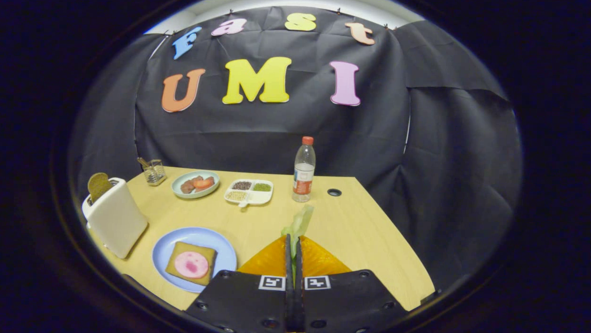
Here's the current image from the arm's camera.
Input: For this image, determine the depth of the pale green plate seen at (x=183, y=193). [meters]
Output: 0.438 meters.
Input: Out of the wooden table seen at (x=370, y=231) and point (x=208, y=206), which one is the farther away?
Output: Point (x=208, y=206).
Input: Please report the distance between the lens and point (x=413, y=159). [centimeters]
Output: 67.0 centimeters.
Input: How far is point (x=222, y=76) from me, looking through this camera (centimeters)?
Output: 62.3 centimeters.
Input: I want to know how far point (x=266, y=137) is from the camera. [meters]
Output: 0.771 meters.
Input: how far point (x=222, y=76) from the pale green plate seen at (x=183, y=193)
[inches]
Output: 27.8 inches.
